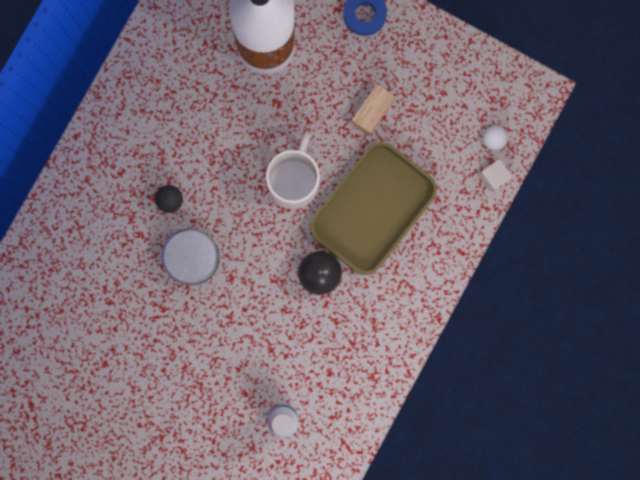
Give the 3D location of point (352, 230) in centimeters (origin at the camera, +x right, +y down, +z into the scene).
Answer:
(5.0, -1.4, 184.3)

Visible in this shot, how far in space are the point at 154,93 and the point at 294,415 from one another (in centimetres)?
53.7

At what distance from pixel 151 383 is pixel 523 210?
1125 mm

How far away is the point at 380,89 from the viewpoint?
71.92 inches

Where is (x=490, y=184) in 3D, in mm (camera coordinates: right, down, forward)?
(257, -84, 1823)

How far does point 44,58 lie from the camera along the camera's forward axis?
70.21 inches

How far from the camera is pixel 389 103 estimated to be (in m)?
1.826

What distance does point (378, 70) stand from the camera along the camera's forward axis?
6.115 ft

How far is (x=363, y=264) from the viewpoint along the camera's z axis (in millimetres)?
1840

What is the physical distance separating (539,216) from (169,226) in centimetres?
108.3

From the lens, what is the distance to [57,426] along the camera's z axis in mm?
1818

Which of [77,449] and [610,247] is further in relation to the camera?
[610,247]

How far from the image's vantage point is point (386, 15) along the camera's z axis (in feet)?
6.072

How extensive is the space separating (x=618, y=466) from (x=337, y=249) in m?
1.107

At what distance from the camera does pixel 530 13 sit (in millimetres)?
2687

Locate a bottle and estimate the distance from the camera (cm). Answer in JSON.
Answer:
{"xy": [283, 421], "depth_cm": 171.3}
